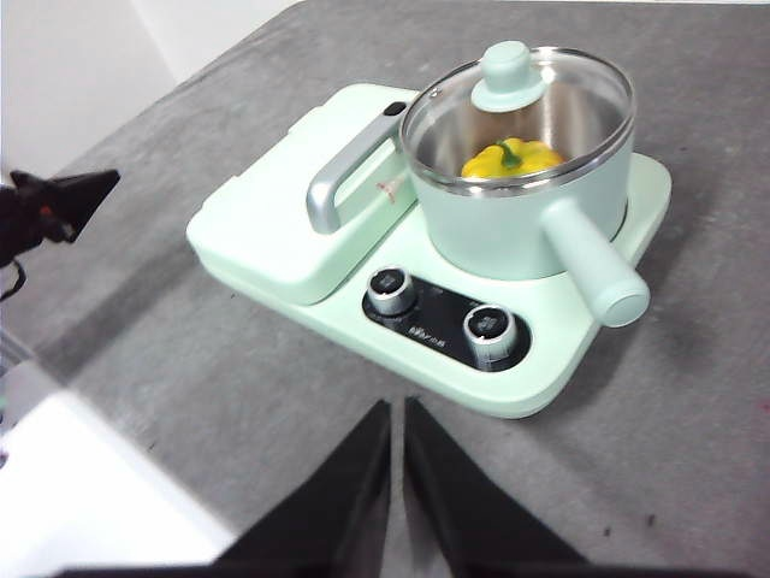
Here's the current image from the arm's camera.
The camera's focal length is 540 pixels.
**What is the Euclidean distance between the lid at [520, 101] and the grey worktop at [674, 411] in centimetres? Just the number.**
22.5

